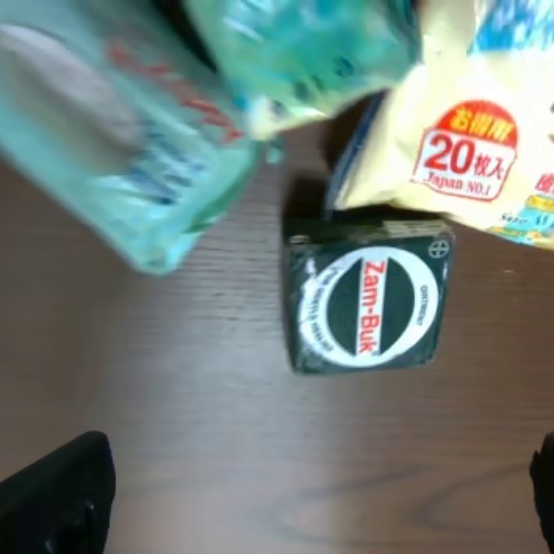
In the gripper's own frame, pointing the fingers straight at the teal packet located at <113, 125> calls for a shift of 5.9 cm to the left and 4.9 cm up.
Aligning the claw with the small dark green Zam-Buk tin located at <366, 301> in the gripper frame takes 1.9 cm to the right and 2.1 cm down.
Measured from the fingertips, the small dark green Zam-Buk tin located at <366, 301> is 10.7 cm away.
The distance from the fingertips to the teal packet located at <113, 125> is 11.0 cm.
